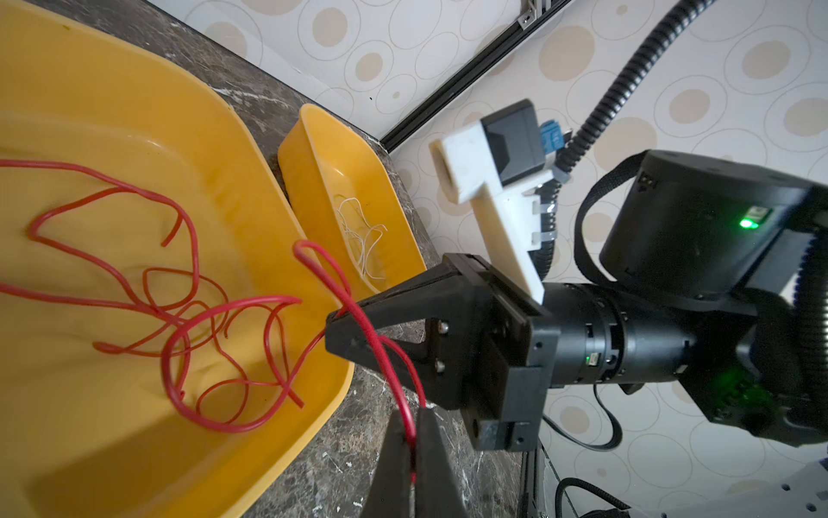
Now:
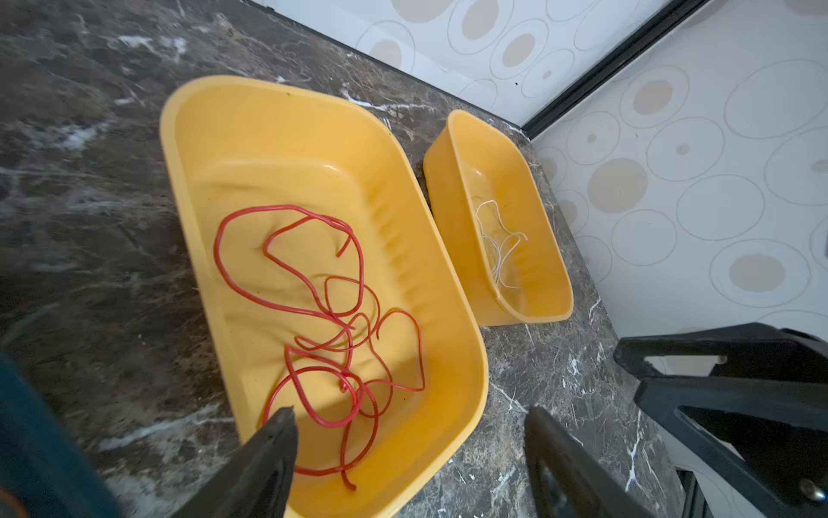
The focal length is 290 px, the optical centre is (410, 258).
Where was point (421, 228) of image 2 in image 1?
[274, 210]
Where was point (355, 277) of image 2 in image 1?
[188, 266]
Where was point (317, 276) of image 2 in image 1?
[131, 267]
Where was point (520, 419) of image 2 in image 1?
[393, 398]
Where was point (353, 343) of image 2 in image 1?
[192, 345]
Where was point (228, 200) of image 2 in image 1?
out of view
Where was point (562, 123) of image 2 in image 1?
[413, 139]
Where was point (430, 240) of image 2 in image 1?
[285, 222]
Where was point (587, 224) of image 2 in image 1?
[439, 226]
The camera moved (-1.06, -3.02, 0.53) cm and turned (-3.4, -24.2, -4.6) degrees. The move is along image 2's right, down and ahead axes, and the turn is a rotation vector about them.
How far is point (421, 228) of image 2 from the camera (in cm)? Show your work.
Same point in image 1: (274, 210)
Lens distortion: small
Without the rotation = (274, 210) rotated by (3.4, 24.2, 4.6) degrees = (409, 192)
Disparity in y = 192 − 228 = -36 px
Pixels from centre = 192 − 258 = -66 px
Depth = (focal length × move down − pixels from centre × move ahead) / disparity = (290 × (-3.02) − (-66) × 0.53) / (-36) = (-875.8 − (-34.98)) / (-36) = -840.82 / (-36) = 23.4 cm
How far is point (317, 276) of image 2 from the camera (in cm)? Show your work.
Same point in image 1: (131, 267)
Lens distortion: small
Without the rotation = (131, 267) rotated by (3.4, 24.2, 4.6) degrees = (307, 237)
Disparity in y = 237 − 276 = -39 px
Pixels from centre = 237 − 258 = -21 px
Depth = (focal length × move down − pixels from centre × move ahead) / disparity = (290 × (-3.02) − (-21) × 0.53) / (-39) = (-875.8 − (-11.13)) / (-39) = -864.67 / (-39) = 22.2 cm
